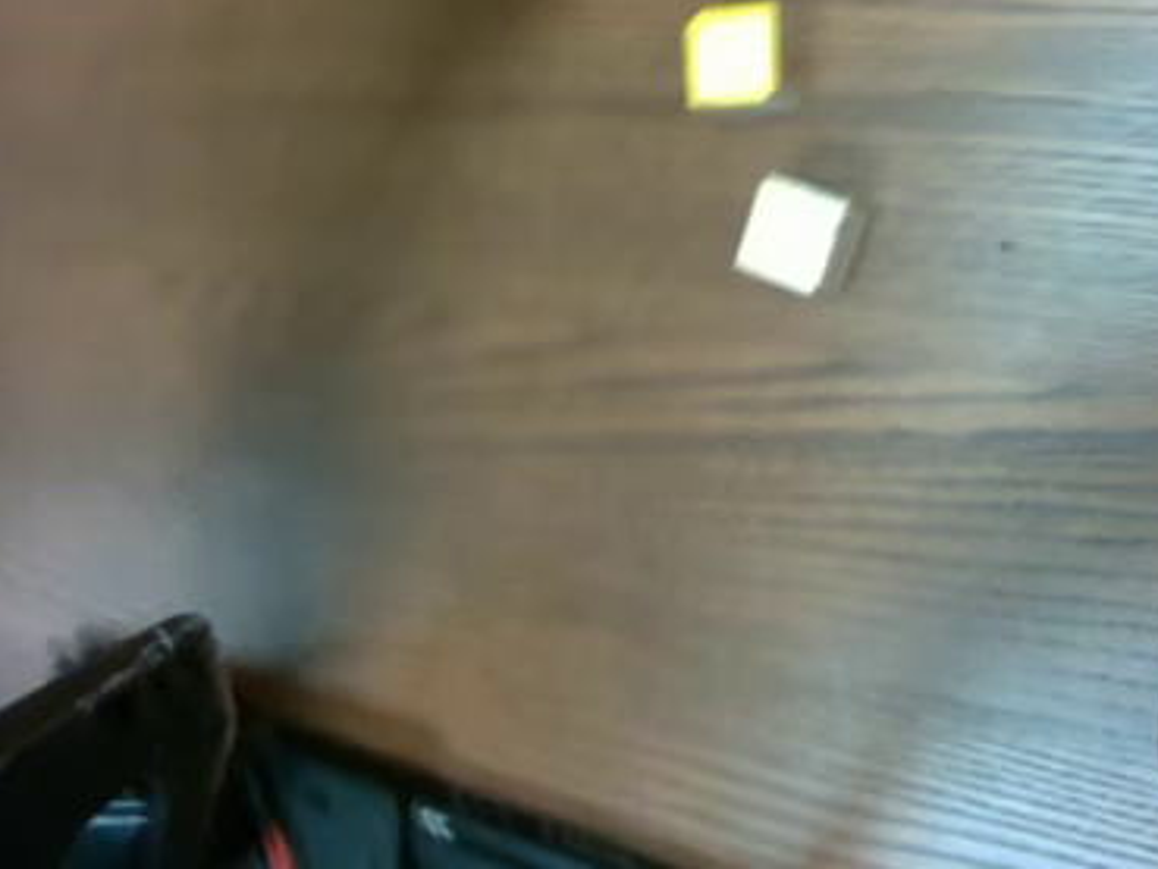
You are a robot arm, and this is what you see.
If the camera pans right, does the whitish block seen at (801,239) leave the frame earlier or later than whatever is at the centre right now? later
Should a rope on the whitish block seen at (801,239) be pulled rightwards to centre it in the frame? no
